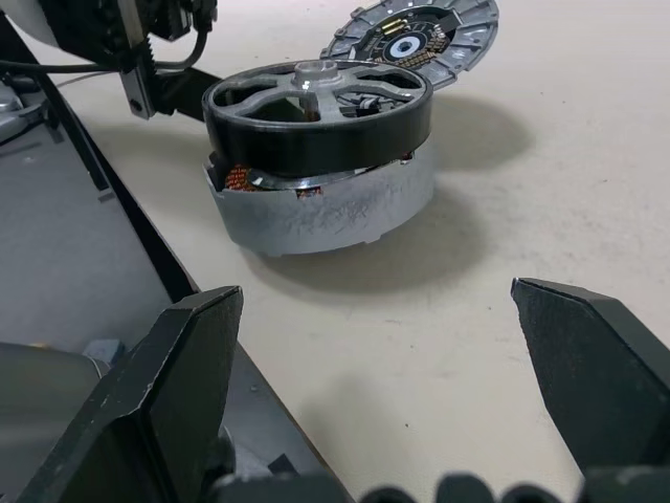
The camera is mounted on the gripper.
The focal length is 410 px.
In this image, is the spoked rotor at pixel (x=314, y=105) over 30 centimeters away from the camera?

no

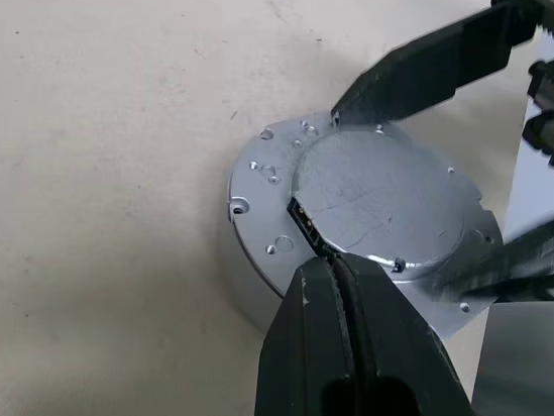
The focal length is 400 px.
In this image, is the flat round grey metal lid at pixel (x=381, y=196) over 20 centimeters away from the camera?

no

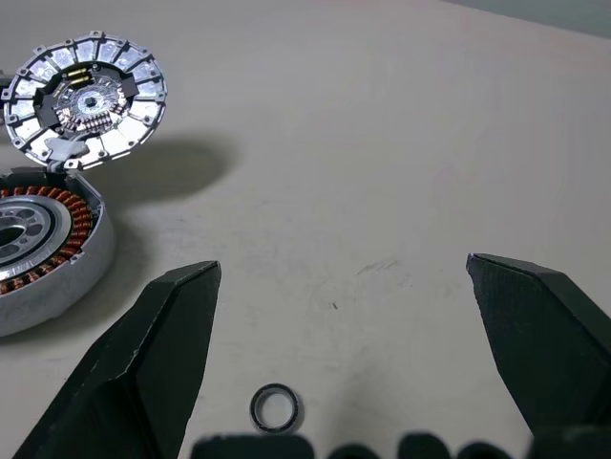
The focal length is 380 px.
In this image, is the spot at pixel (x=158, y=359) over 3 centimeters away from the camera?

yes

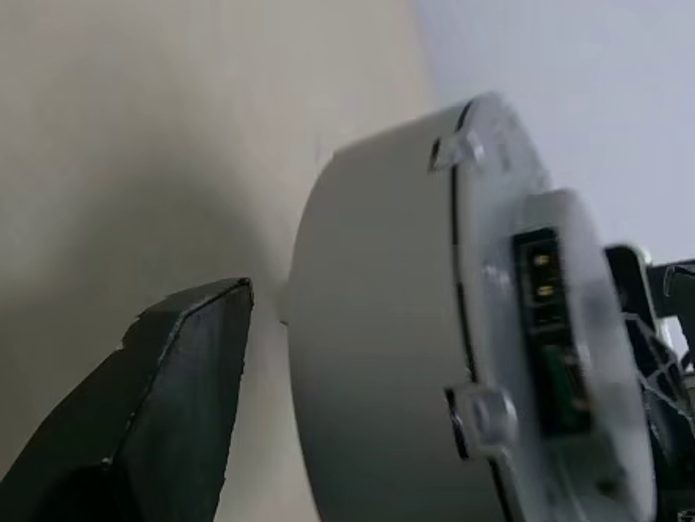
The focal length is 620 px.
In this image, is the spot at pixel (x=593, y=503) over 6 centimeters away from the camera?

yes

